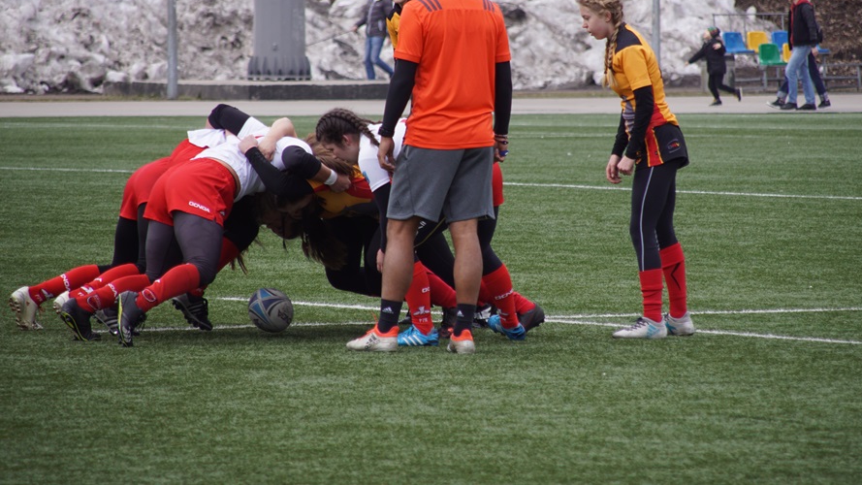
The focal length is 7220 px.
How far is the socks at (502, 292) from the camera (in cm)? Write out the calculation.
Edge pixels: (493, 271), (516, 326)
Physical span ≈ 26.1 cm
Apparent span = √((516 − 493)² + (326 − 271)²) = 60 px
Distance = focal length × physical span ÷ apparent span = 7220 × 26.1 ÷ 60 = 3140.7 cm
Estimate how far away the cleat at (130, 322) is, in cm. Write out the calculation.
Edge pixels: (131, 291), (131, 346)
Physical span ≈ 24.0 cm
Apparent span = 346 − 291 = 55 px
Distance = focal length × physical span ÷ apparent span = 7220 × 24.0 ÷ 55 = 3150.5 cm
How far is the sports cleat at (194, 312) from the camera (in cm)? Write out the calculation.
Edge pixels: (172, 304), (208, 304)
Physical span ≈ 16.5 cm
Apparent span = 208 − 172 = 36 px
Distance = focal length × physical span ÷ apparent span = 7220 × 16.5 ÷ 36 = 3309.2 cm
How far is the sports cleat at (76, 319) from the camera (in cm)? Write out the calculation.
Edge pixels: (69, 299), (96, 339)
Physical span ≈ 21.1 cm
Apparent span = √((96 − 69)² + (339 − 299)²) = 48 px
Distance = focal length × physical span ÷ apparent span = 7220 × 21.1 ÷ 48 = 3173.8 cm
